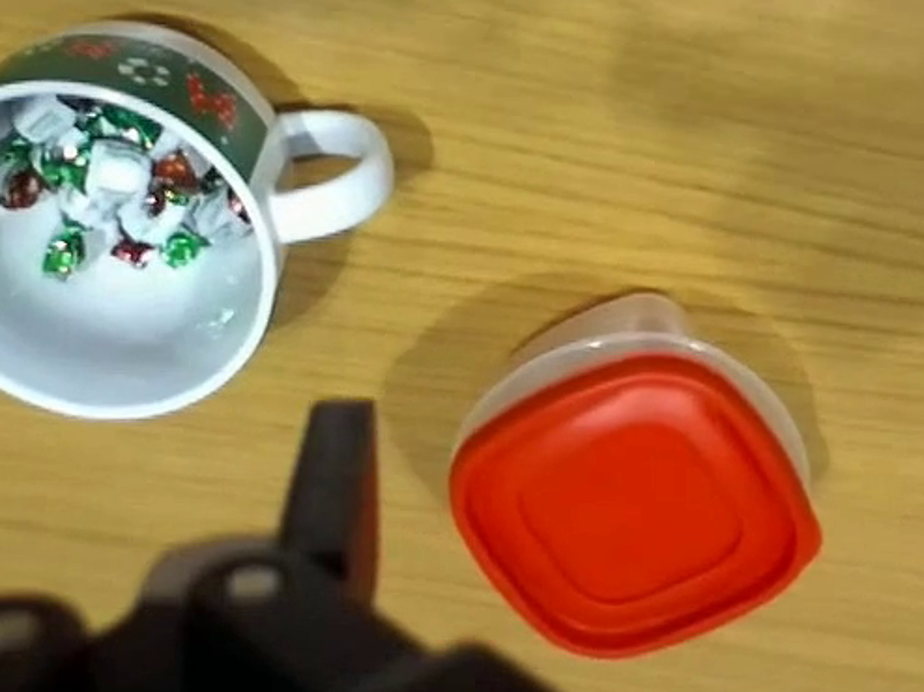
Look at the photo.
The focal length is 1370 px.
**Does the width of the red lid located at (x=635, y=504) exceed 0.2 m?**
No

**So how far away from us is the red lid located at (x=635, y=504) in this picture? (in m) Tell me briefly.**
Close to 0.476 m.

